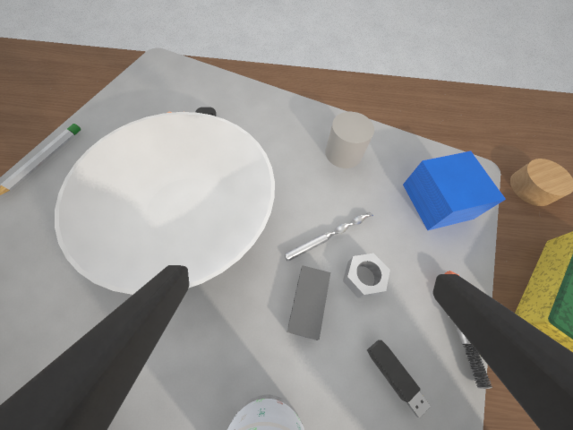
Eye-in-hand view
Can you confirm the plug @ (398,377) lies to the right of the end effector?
Yes.

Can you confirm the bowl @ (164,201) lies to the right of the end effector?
No.

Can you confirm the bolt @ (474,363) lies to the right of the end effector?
Yes.

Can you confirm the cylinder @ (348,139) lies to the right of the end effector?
Yes.

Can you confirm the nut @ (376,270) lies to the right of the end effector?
Yes.

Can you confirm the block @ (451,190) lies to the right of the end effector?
Yes.

